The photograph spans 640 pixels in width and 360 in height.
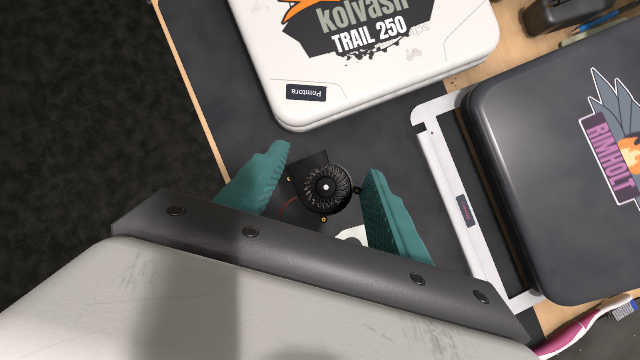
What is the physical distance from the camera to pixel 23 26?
3.037 ft

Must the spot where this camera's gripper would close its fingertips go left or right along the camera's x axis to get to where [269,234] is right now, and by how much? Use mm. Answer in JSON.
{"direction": "left", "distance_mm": 19}

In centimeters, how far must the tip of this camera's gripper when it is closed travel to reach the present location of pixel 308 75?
10.2

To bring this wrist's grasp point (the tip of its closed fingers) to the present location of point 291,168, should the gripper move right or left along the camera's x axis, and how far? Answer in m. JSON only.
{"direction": "left", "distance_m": 0.027}

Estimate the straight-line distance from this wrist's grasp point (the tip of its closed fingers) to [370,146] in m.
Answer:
0.098

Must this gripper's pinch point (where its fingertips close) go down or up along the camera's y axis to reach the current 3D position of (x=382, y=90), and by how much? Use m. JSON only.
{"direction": "up", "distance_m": 0.079}

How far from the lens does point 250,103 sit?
0.833ft

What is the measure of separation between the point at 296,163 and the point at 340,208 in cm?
4.9

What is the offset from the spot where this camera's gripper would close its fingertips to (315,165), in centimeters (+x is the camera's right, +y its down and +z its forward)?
(-0.8, -0.3, 0.6)

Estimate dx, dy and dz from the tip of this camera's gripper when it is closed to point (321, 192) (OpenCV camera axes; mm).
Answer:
(-3, 18, 1)

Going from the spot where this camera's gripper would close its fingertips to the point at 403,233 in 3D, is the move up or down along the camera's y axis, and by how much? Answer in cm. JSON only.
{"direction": "down", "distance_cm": 3.3}

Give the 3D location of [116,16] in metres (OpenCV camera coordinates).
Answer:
(-0.804, -0.646, 0.958)

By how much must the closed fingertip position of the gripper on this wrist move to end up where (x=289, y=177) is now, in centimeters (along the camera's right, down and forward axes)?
(-2.8, 0.6, -0.2)

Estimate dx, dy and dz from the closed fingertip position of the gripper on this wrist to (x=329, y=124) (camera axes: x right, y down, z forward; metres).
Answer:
(0.006, -0.052, 0.076)

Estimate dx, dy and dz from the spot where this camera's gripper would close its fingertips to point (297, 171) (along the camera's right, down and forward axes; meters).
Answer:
(-0.022, 0.001, 0.005)

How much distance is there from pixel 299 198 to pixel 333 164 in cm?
3.8

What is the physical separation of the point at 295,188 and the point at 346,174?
42 millimetres

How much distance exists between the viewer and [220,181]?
97.6cm

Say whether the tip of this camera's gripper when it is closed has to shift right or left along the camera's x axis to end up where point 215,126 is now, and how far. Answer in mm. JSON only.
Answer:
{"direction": "left", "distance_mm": 112}

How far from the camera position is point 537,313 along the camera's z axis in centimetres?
27.9
